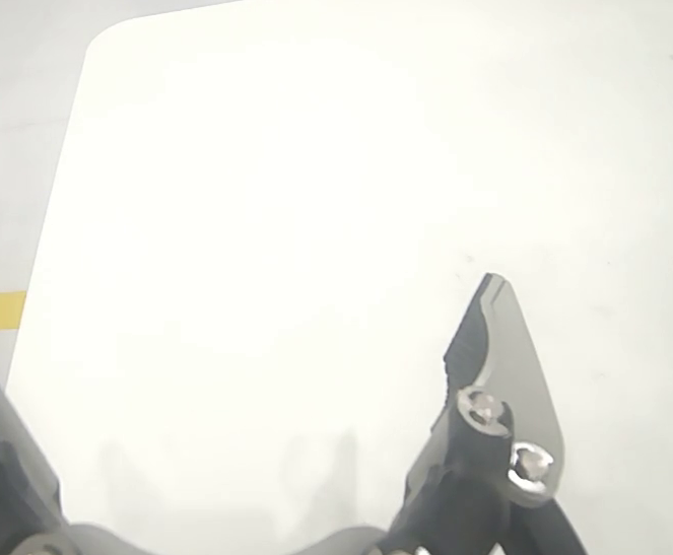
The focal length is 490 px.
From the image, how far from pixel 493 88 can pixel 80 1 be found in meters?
2.03

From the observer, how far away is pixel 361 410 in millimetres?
281

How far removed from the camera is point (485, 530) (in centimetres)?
7.8

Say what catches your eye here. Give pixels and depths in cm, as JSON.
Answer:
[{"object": "table", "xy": [409, 147], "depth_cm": 38.8}]

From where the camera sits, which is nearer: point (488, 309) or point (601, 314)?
point (488, 309)

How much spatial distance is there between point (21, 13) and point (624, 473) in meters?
2.38

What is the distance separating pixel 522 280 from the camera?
0.33 meters

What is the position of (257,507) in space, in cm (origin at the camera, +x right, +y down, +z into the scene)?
(-4.0, 12.0, 25.3)

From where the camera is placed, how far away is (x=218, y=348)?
0.975ft

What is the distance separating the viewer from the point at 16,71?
1.54 metres

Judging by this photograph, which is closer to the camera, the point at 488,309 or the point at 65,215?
the point at 488,309

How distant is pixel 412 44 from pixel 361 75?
6.3 cm

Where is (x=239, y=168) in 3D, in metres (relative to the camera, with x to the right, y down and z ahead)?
(-0.075, -0.086, 0.375)

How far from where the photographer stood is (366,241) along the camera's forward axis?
0.34m

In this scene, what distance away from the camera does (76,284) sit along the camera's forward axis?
1.041 ft

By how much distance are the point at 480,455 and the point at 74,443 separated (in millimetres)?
260

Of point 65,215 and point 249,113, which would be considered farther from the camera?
point 249,113

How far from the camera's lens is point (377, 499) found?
25.9 centimetres
